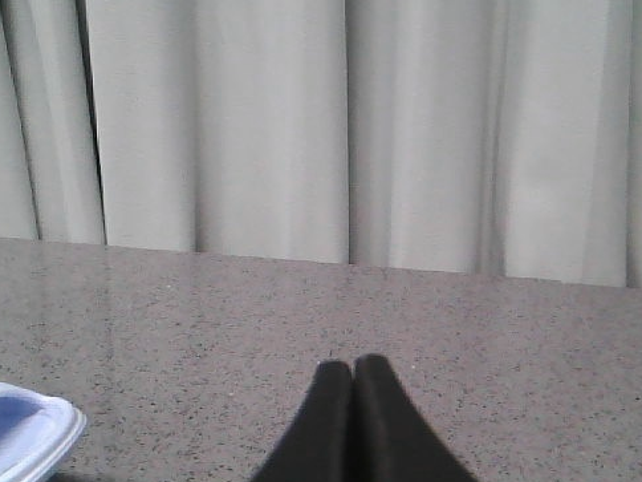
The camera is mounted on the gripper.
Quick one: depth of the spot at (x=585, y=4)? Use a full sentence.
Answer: The photo places the spot at (x=585, y=4) at a depth of 59.7 cm.
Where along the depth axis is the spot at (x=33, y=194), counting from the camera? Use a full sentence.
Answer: The camera is separated from the spot at (x=33, y=194) by 74.8 cm.
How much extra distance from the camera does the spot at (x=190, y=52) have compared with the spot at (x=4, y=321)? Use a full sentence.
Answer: With the spot at (x=4, y=321) set to zero depth, the spot at (x=190, y=52) sits at 11.2 cm.
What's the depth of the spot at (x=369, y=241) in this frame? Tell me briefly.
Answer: The spot at (x=369, y=241) sits 71.8 cm from the camera.
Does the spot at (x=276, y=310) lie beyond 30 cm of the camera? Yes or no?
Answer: yes
